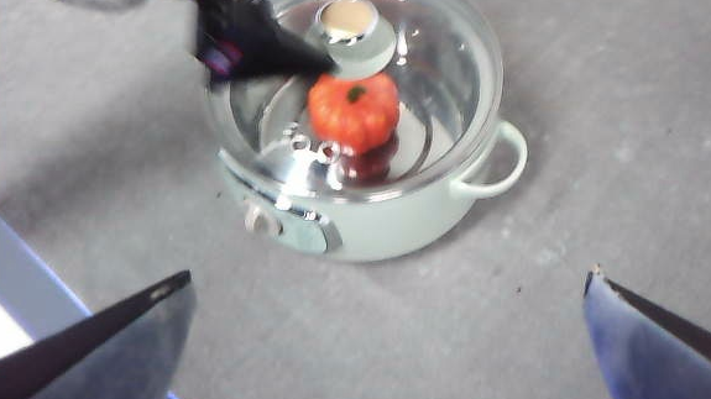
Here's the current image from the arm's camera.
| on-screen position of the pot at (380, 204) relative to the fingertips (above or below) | above |
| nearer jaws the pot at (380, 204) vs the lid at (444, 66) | the pot |
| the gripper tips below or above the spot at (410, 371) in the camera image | above |
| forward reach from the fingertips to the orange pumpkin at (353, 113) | 34.3cm |
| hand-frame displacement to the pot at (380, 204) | left by 0.8cm, then down by 8.9cm, then forward by 24.8cm |
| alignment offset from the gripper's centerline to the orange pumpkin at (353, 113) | left by 3.2cm, then down by 4.6cm |
